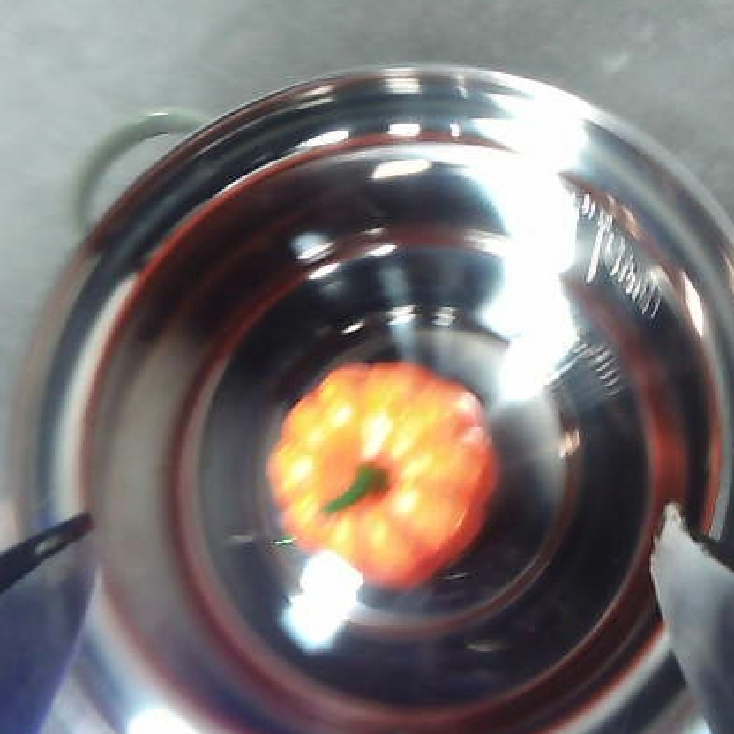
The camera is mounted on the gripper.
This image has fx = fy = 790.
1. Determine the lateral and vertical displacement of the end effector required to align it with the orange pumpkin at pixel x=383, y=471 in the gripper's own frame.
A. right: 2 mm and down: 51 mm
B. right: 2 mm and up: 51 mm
A
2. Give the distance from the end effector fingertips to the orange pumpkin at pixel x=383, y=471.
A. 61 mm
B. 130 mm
B
